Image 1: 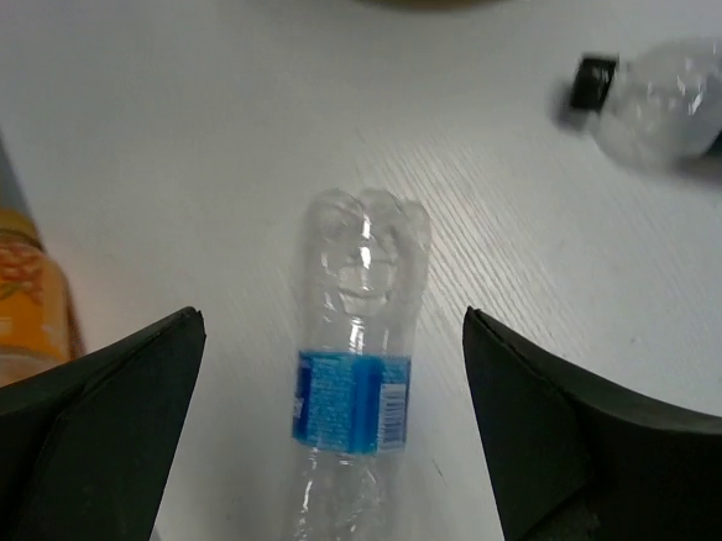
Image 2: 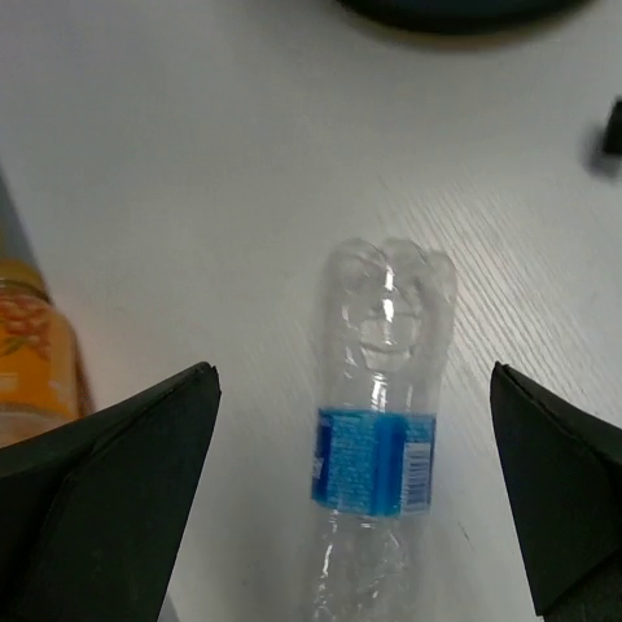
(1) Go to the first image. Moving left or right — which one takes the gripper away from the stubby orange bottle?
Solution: right
